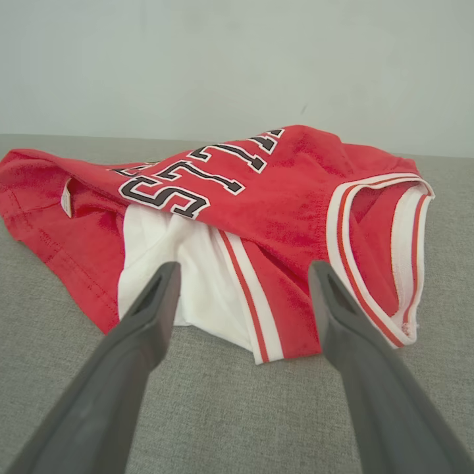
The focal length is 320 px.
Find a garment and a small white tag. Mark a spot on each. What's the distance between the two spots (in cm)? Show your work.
Garment: at (280, 199), depth: about 21.6 cm
Small white tag: at (66, 195), depth: about 28.1 cm
Gap in the image plane: about 18.2 cm
Depth gap = 28.1 - 21.6 = 6.5 cm
Total distance = sqrt(gap in the image plane^2 + depth gap^2) = sqrt(18.2^2 + 6.5^2) = 19.3 cm
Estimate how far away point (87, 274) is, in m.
0.220
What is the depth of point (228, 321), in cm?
18.6
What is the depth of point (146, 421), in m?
0.169
